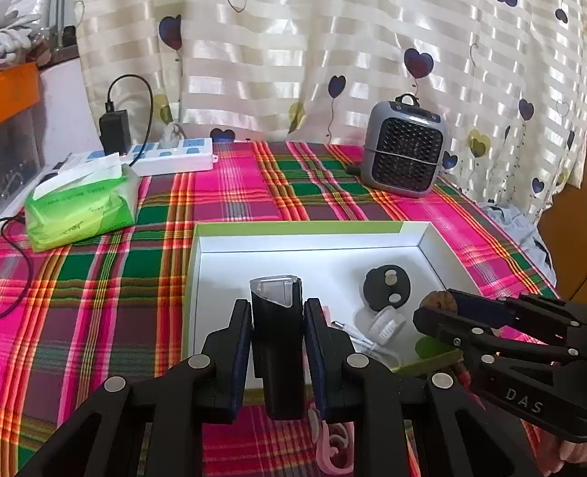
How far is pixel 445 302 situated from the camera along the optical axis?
0.551 ft

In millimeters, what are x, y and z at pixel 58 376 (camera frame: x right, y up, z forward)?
(-170, -103, 131)

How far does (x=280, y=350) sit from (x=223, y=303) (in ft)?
0.383

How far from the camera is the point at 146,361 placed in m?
0.163

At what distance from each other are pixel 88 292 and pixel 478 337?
11.28 inches

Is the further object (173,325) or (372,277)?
(372,277)

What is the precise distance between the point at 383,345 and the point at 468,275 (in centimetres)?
11.0

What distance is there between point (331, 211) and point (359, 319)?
15.8 centimetres

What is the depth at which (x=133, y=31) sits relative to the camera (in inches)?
11.23

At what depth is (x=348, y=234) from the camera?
0.883 feet

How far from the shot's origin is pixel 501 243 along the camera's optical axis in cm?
34.2

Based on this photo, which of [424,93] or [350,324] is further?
[424,93]

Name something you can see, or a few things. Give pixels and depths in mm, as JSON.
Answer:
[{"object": "white power strip", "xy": [171, 157], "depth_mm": 362}, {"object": "green tissue pack", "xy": [80, 211], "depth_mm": 231}, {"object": "white brush", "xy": [383, 325], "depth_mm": 190}, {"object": "black charger", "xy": [114, 132], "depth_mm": 326}]

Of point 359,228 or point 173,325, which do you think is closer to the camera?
point 173,325

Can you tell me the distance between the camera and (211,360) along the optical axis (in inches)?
3.03

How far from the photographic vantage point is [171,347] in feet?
0.578

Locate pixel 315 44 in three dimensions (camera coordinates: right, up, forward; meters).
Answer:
(0.041, 0.323, 0.386)

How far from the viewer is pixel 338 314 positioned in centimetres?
22.0
